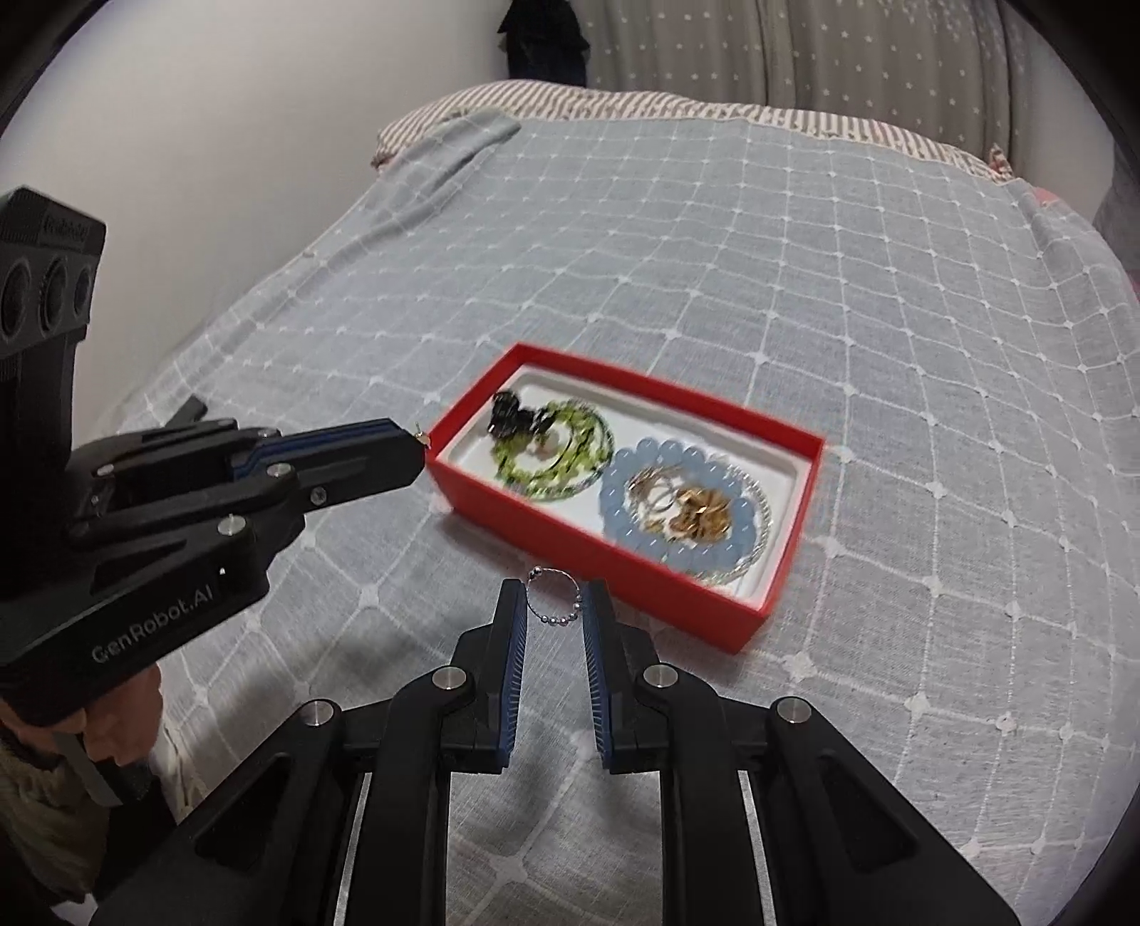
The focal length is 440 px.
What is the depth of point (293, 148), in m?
1.095
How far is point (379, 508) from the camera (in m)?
0.262
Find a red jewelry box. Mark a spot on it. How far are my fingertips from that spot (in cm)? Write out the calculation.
Where the fingertips would meet: pixel (560, 601), depth ~ 12.9 cm
Red jewelry box: pixel (560, 532), depth ~ 18.1 cm
Forward = object depth - fingertip depth = 18.1 - 12.9 = 5.2 cm
Right of the fingertips ~ 0.0 cm
Down from the fingertips ~ -1.5 cm
Total distance = sqrt(forward**2 + right**2 + down**2) = sqrt(5.2**2 + 0.0**2 + (-1.5)**2) = 5.4 cm
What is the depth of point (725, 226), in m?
0.471
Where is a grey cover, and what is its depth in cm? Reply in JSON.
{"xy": [892, 303], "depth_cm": 33.5}
